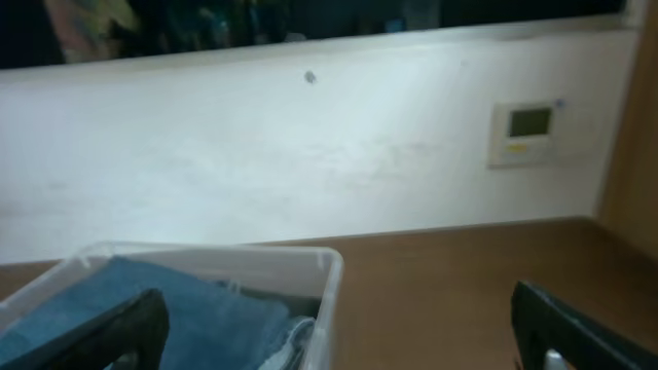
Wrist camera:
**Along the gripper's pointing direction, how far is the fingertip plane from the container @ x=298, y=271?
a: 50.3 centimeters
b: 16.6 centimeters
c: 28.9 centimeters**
c

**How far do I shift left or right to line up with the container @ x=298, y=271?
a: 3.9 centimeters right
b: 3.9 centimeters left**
b

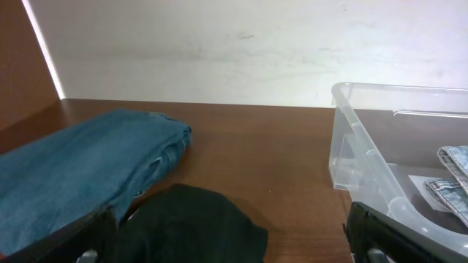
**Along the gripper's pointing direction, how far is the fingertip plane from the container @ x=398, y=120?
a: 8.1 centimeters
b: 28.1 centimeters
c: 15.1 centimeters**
b

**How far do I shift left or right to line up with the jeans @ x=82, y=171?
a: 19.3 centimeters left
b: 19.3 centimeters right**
a

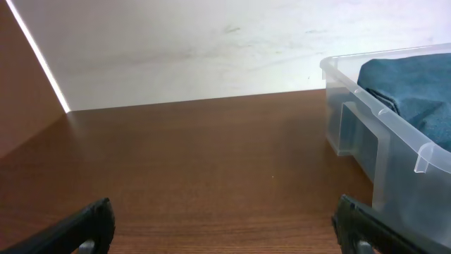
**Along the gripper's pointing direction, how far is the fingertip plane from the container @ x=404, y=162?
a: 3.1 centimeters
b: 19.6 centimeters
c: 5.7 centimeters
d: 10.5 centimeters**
d

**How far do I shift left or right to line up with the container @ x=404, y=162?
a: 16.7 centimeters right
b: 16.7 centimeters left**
a

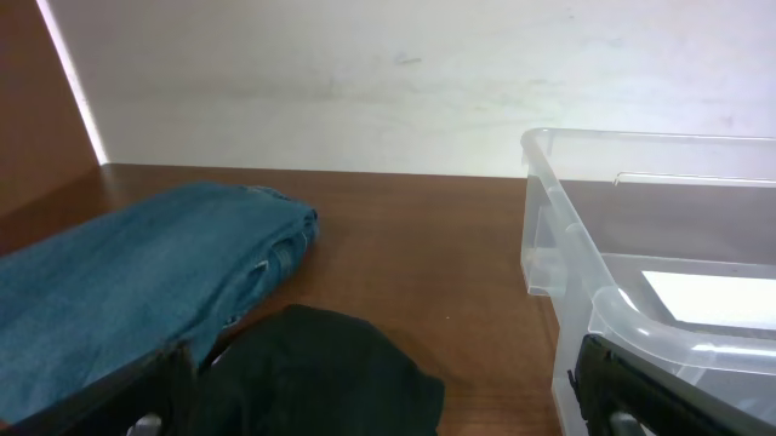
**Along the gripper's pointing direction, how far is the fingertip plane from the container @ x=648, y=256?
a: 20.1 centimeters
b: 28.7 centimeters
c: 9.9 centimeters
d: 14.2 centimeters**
b

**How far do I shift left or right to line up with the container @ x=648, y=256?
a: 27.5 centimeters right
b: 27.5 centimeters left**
a

